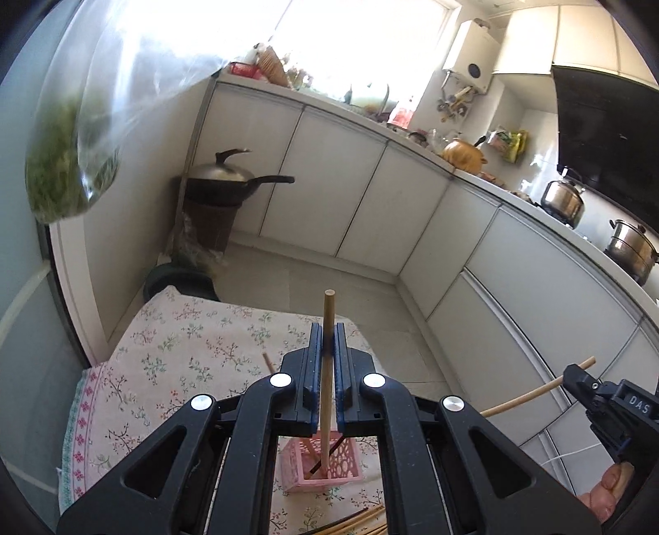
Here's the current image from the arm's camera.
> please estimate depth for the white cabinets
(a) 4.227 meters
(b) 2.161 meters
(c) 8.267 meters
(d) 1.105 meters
(d)
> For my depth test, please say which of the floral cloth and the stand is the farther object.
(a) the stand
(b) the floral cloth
(a)
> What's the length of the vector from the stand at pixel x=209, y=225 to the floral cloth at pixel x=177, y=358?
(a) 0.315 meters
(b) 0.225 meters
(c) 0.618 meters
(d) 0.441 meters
(c)
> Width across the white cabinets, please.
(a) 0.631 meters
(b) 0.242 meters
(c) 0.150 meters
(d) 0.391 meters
(d)
